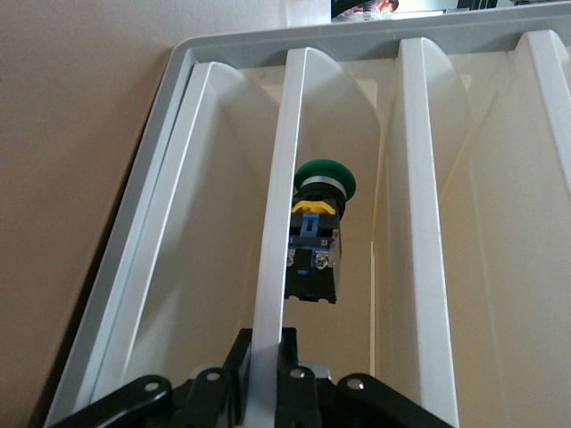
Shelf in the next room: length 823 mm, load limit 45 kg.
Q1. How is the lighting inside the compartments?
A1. The light is soft and uneven, with shaded areas along the compartment walls.

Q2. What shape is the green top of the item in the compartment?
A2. Round, like a mushroom cap

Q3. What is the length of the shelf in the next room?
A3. 823 mm

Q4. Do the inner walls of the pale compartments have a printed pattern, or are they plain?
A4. The inner walls are plain, with no printed pattern.

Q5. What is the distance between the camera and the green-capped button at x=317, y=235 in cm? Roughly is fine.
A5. 17

